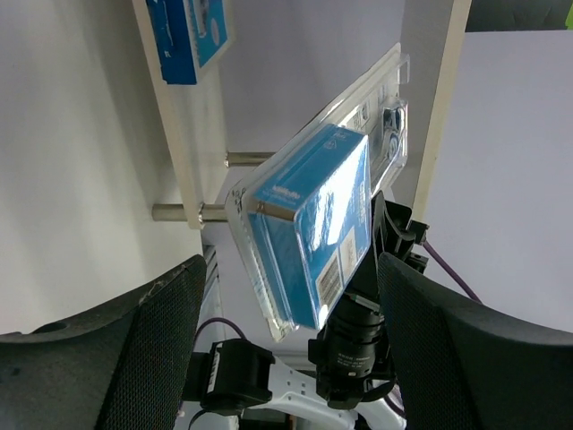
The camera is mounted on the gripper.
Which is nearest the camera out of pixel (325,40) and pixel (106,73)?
Pixel (106,73) is closer.

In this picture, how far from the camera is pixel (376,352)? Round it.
I'd say 33 centimeters.

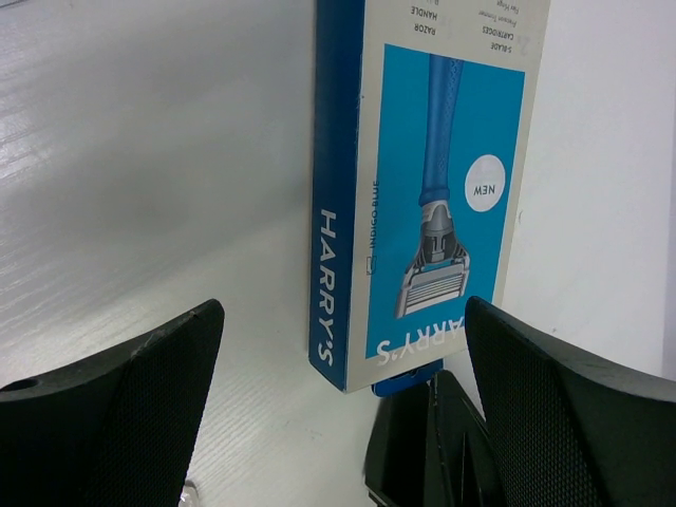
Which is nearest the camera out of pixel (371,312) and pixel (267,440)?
Pixel (371,312) is closer.

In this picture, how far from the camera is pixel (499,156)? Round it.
I'd say 21 centimeters.

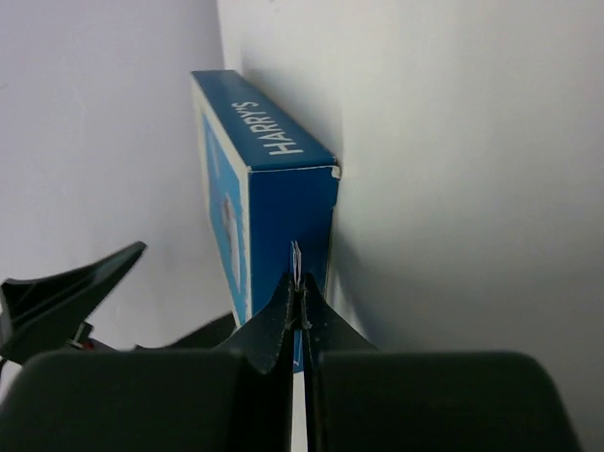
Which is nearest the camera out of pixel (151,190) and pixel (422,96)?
Pixel (422,96) is closer.

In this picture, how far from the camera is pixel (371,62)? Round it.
I'd say 10 centimeters.

